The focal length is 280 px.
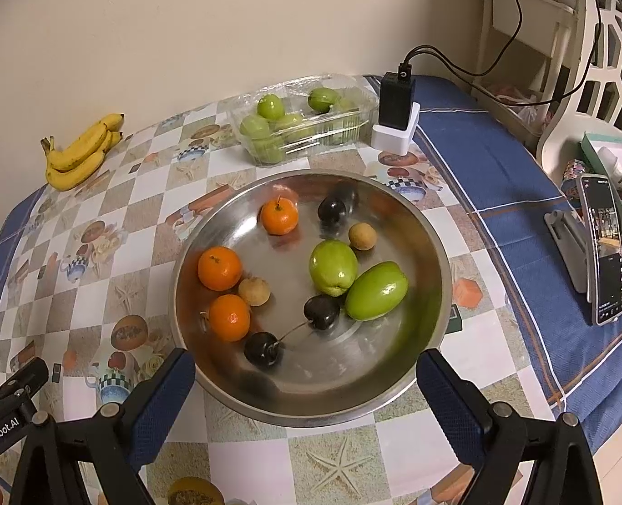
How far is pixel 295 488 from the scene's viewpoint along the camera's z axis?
0.147m

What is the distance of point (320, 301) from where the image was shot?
212 millimetres

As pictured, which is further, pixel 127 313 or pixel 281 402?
pixel 127 313

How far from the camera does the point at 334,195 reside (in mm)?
281

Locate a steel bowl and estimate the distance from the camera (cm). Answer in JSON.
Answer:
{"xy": [396, 393], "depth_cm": 15.8}

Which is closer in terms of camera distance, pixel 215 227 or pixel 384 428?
pixel 384 428

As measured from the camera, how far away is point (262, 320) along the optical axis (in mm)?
230

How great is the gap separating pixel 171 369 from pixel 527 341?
0.889ft

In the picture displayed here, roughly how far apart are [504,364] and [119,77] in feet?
2.404

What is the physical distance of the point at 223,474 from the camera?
0.511 feet

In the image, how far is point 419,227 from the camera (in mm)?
231

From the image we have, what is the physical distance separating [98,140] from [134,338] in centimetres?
43.0

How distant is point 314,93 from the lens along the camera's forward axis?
1.209ft

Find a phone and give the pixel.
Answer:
(603, 247)

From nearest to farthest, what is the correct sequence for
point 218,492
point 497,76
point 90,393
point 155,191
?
point 218,492 → point 90,393 → point 155,191 → point 497,76

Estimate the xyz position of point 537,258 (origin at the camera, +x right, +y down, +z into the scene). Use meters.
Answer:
(0.247, 0.001, 0.232)

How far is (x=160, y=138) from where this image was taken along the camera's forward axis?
1.419ft

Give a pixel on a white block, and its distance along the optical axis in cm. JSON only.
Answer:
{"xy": [391, 139], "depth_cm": 32.1}

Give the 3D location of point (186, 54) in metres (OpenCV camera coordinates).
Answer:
(-0.228, -0.381, 0.392)

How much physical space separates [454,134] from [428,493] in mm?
435
